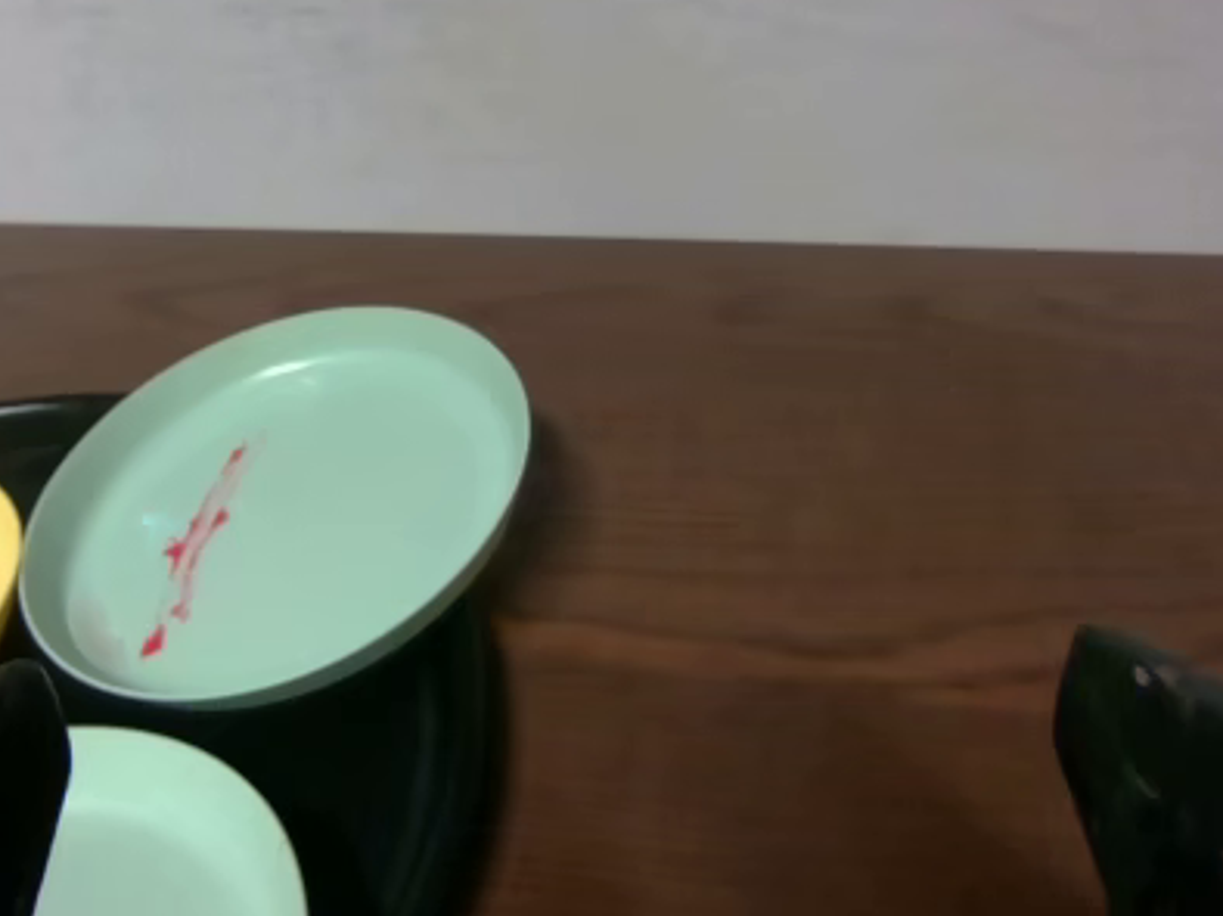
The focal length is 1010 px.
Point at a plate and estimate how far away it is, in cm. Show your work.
Pixel: (268, 520)
Edges: (31, 633), (520, 389)
Size in pixels = √((520 − 31)² + (633 − 389)²) = 546 px
Actual size ≈ 18.1 cm
Depth = focal length × actual size ÷ size in pixels = 1010 × 18.1 ÷ 546 = 33.5 cm
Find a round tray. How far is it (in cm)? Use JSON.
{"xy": [370, 752], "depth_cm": 29.3}
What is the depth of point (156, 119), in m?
0.637
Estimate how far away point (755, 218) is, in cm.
61.0
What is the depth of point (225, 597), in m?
0.339
